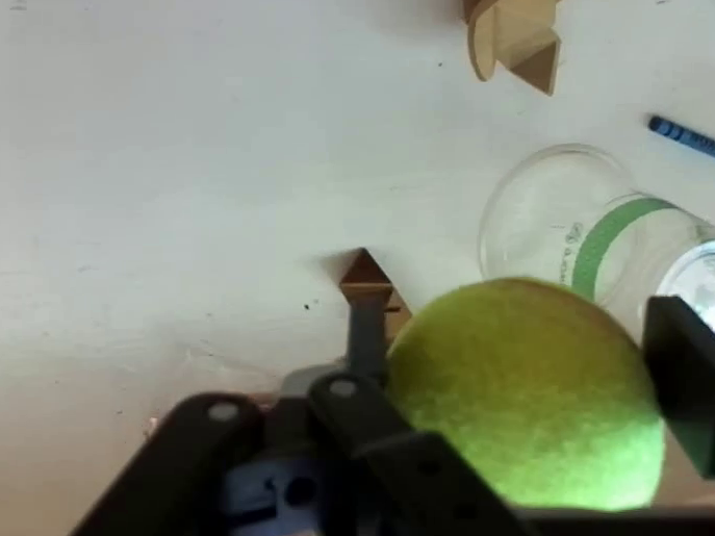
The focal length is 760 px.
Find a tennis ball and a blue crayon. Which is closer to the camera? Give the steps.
Tennis ball: pixel (516, 363), depth ~ 14.2 cm
Blue crayon: pixel (706, 145), depth ~ 39.5 cm
Compare the depths: 14.2 < 39.5
Answer: tennis ball
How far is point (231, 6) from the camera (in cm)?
31.6
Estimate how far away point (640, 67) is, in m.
0.379
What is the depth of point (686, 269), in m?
0.281
